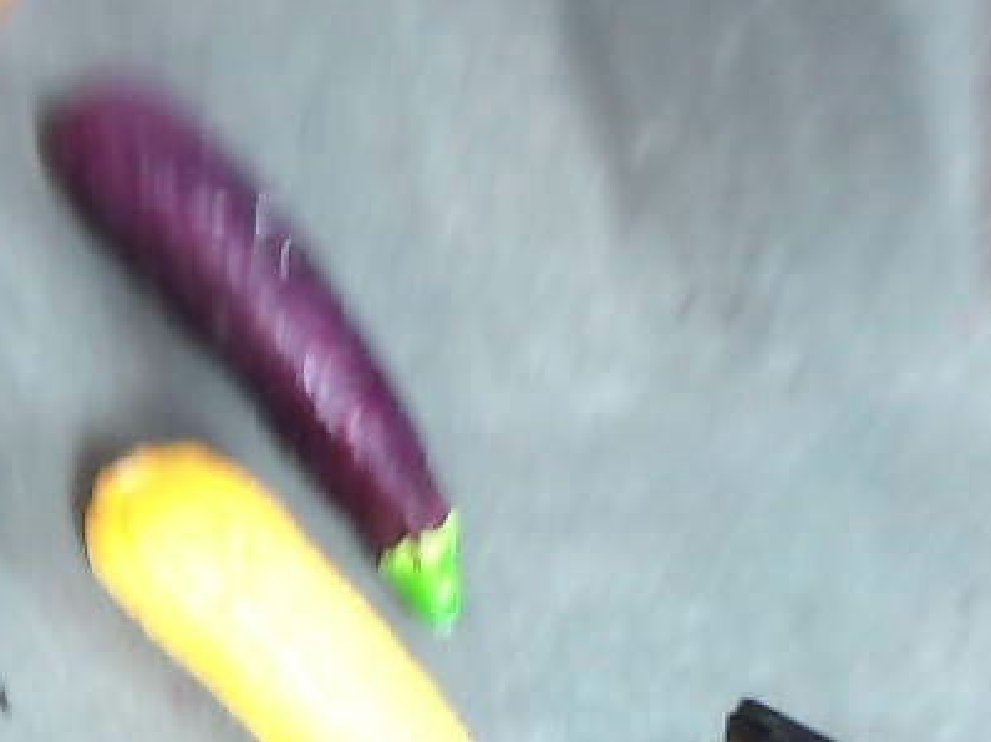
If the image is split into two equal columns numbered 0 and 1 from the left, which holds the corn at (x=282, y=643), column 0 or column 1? column 0
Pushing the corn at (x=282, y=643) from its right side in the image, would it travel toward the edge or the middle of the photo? the edge
